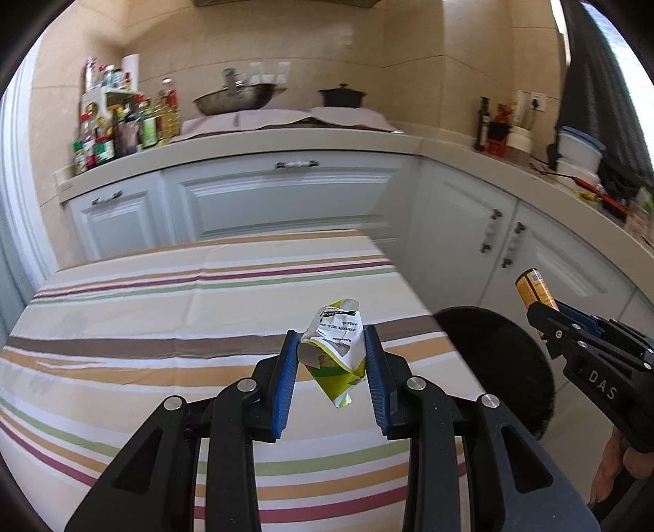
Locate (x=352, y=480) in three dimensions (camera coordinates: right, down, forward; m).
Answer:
(0.016, 0.155, 0.141)

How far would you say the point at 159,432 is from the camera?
0.157 ft

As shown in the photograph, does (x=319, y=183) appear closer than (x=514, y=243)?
No

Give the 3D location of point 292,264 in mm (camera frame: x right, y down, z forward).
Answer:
(-58, -15, 379)

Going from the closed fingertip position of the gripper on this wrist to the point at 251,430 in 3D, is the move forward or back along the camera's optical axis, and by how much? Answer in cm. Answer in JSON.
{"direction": "back", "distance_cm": 6.9}

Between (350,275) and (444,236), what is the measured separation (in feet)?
1.660

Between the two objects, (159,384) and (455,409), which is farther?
(159,384)

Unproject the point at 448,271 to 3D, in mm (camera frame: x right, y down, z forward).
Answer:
(374, -8, 733)

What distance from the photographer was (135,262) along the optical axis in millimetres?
364

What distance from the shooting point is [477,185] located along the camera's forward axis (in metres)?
0.552

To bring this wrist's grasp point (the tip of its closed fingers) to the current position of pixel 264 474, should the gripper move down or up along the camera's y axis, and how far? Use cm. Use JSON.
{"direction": "down", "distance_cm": 11.7}

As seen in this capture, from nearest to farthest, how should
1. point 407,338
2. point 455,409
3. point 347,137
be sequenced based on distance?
point 455,409, point 407,338, point 347,137

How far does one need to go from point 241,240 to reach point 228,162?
314mm

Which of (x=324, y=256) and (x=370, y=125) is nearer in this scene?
(x=324, y=256)

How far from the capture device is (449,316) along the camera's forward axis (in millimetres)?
404

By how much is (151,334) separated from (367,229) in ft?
2.459

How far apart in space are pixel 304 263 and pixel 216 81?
1.099 metres

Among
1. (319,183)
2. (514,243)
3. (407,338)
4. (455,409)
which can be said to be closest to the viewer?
(455,409)

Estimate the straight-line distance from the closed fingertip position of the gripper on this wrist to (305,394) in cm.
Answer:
10.8

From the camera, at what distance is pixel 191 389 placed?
0.195 meters

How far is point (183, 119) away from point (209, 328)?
1135mm

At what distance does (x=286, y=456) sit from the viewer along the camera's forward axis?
157 mm

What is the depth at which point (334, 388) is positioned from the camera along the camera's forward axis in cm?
11.8

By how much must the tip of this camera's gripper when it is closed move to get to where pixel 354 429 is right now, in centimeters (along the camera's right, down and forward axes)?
(2.0, 9.4, 5.0)

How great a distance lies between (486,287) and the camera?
22.94 inches

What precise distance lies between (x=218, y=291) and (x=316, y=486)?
26.7cm

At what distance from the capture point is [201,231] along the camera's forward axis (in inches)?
27.21
